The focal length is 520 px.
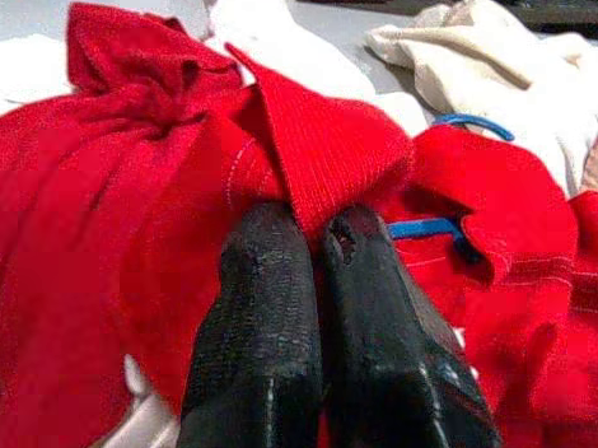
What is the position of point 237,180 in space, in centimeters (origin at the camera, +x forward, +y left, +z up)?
(8.9, 1.1, 0.8)

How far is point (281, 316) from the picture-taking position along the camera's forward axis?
0.06 meters

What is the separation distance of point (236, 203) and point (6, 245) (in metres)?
0.20

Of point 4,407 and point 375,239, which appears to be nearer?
point 375,239

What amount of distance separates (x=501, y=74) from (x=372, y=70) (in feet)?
0.47

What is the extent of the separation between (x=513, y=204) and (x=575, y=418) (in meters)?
0.09

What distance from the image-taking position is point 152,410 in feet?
0.72

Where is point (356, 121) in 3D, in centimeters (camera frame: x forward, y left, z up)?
(10.0, -1.2, 2.0)

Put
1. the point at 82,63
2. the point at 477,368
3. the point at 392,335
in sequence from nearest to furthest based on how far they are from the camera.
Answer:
the point at 392,335 < the point at 477,368 < the point at 82,63

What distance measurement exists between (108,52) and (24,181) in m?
0.16

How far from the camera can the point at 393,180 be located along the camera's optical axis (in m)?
0.11

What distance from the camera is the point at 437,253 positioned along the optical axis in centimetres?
21.9

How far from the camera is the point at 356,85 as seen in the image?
0.44 meters

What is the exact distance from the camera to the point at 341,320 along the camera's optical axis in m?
0.07

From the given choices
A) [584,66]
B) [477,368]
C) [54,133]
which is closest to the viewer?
[477,368]

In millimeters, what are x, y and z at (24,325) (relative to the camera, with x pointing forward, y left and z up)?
(231, 126, -47)

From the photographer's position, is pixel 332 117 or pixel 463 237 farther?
pixel 463 237

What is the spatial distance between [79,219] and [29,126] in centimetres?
9.8

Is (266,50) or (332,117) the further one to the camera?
(266,50)

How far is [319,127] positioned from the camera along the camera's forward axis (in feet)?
0.31

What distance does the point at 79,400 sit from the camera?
0.22m

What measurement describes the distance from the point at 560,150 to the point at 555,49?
0.739 feet

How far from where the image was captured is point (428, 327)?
65 millimetres
